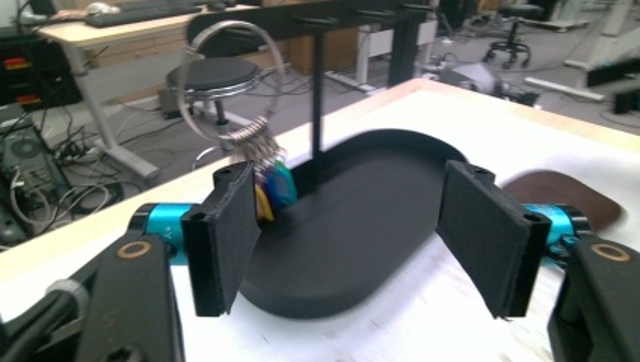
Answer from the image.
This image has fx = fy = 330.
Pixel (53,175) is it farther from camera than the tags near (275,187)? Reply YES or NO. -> YES
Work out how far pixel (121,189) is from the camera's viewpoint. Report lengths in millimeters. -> 1384 millimeters
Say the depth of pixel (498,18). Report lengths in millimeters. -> 3768 millimeters
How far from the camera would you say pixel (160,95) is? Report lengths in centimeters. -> 213.2 centimeters
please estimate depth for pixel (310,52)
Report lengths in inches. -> 97.0 inches
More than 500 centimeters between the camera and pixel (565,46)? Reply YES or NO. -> NO
